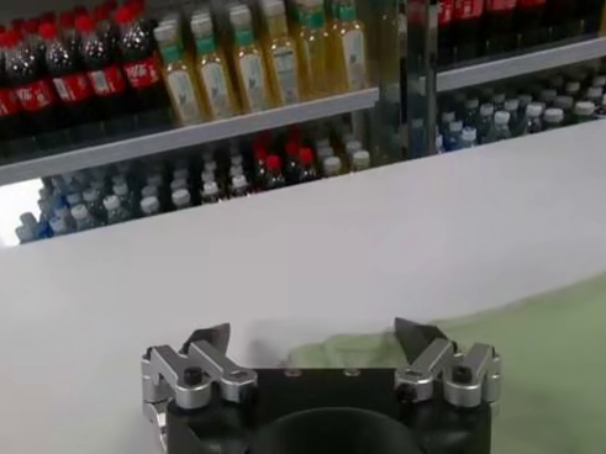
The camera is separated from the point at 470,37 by 89.1 centimeters.
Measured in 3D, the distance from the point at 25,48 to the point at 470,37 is 90.2 centimeters.
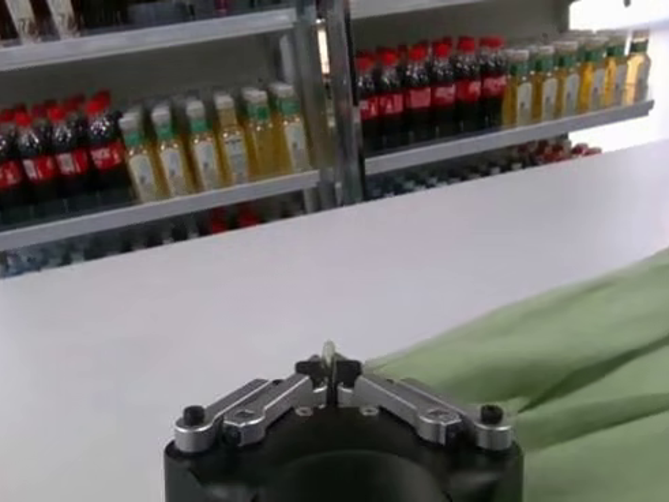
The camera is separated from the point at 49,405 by 28.3 centimeters.
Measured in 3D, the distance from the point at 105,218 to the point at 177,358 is 78.4 centimeters.
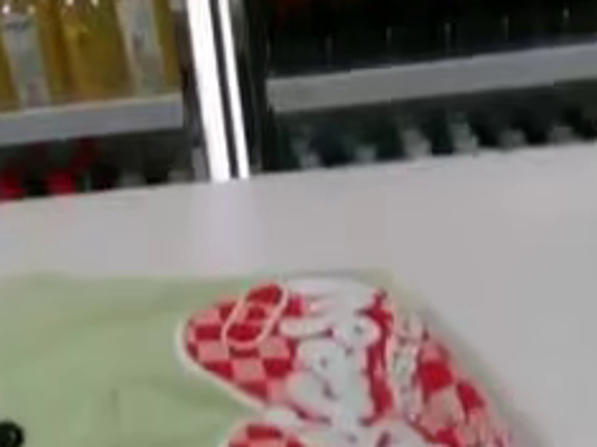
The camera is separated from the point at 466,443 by 27.0 centimeters.
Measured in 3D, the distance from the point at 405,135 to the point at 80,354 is 96.8 centimeters.
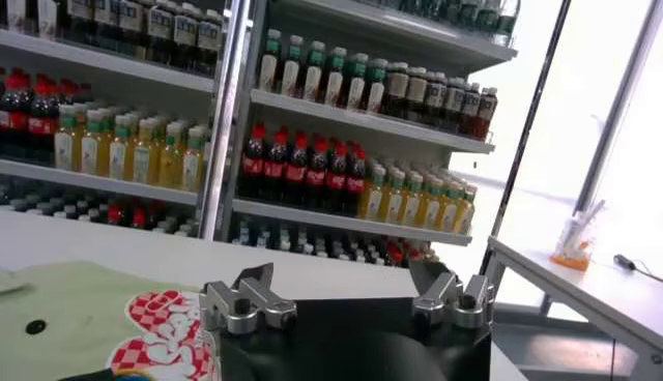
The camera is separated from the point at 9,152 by 100.5 centimeters.
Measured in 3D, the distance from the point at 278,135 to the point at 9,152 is 78.6 centimeters.
